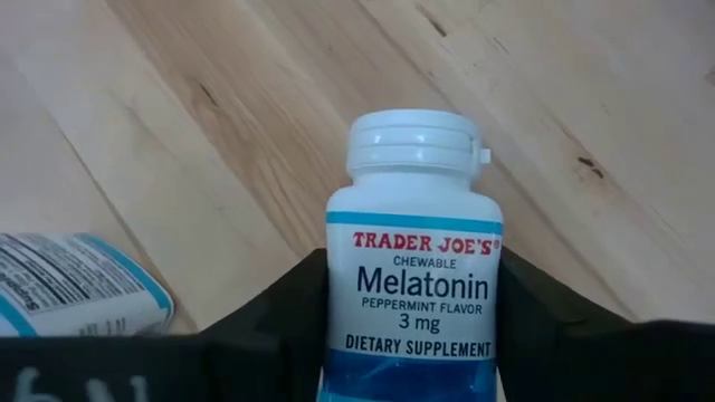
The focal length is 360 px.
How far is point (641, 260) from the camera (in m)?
0.122
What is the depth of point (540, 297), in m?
0.072
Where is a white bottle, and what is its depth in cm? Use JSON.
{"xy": [416, 228], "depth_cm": 8.3}
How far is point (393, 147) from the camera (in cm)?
8.8
